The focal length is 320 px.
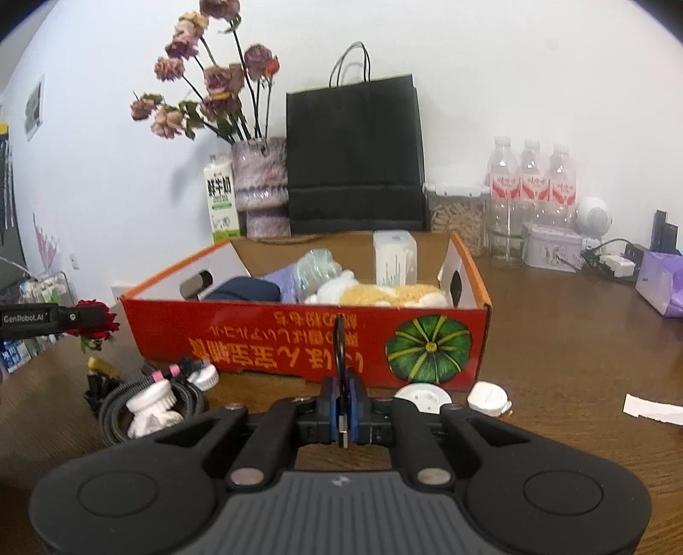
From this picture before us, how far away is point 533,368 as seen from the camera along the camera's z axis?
0.237 m

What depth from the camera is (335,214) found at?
1.883 ft

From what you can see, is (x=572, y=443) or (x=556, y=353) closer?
(x=572, y=443)

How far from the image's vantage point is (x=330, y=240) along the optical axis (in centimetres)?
43.1

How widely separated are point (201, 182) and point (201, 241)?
0.584 feet

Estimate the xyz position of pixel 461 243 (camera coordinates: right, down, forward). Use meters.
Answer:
(0.134, -0.073, 0.334)

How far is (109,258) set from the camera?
105.8 cm

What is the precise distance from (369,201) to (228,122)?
1.149 feet

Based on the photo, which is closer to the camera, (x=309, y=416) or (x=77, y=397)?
(x=309, y=416)

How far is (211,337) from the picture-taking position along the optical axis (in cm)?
24.9

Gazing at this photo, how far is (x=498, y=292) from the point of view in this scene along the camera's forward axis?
0.388 metres

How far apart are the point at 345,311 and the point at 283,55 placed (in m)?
0.694

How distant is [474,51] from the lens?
0.438m

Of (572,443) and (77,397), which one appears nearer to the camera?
(572,443)

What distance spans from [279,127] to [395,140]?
0.314 metres

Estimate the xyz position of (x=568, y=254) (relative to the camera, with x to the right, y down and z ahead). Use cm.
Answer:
(38.5, -9.2, 43.5)

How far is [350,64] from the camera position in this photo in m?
0.529

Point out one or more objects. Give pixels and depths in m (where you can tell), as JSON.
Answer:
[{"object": "box", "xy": [299, 333], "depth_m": 0.226}, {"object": "cable", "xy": [111, 413]}]
